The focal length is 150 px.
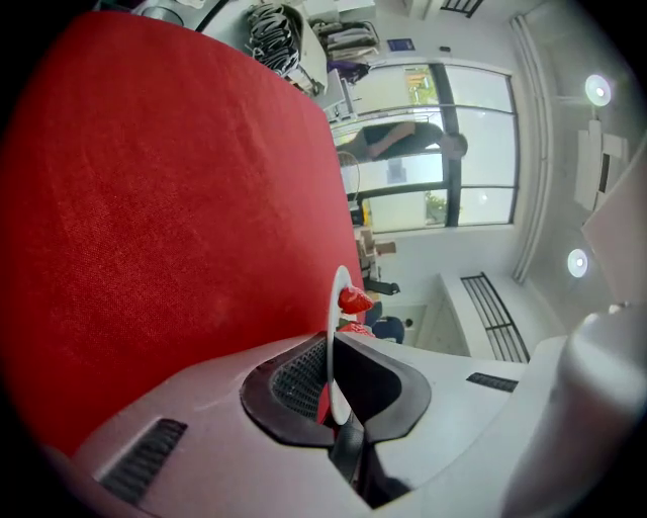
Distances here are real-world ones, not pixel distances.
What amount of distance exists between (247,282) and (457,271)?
14.351 ft

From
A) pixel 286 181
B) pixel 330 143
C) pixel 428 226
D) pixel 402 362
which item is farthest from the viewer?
pixel 428 226

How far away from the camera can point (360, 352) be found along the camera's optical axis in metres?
0.09

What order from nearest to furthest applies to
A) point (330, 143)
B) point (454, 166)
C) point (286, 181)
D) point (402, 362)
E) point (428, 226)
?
point (402, 362), point (286, 181), point (330, 143), point (454, 166), point (428, 226)

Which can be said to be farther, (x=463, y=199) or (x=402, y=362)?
(x=463, y=199)

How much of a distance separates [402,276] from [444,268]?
3.368 feet

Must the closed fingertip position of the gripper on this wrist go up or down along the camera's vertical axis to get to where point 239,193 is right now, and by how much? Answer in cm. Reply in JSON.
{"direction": "up", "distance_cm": 9.4}

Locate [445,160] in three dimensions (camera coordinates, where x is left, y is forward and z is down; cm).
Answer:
(-227.4, 222.1, -187.3)

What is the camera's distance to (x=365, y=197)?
9.943ft

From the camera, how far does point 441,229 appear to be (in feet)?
9.43

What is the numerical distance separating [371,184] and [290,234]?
10.763ft

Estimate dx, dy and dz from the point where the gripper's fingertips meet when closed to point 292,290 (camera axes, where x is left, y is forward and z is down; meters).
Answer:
(0.040, 0.030, -0.022)

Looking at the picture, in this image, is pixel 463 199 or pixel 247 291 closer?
pixel 247 291

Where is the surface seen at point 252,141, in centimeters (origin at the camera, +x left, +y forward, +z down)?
(5.7, 9.2, -8.8)

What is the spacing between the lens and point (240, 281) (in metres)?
0.09

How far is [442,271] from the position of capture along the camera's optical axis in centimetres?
316.6

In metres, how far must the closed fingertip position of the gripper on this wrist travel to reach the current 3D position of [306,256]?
0.09

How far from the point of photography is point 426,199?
279.3cm

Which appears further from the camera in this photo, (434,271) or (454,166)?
(434,271)

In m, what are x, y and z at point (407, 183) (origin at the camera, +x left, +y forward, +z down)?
(-1.627, 2.712, -1.491)

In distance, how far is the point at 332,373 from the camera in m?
0.10

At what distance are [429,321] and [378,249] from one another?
3.37 m

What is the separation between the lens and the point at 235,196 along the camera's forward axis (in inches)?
3.27

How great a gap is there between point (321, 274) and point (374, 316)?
1.57m

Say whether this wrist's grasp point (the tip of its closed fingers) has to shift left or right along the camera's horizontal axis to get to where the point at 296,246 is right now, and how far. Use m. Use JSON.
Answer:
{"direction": "left", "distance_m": 0.038}

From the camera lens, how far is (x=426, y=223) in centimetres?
306.1

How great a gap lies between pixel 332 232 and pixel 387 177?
3.18m
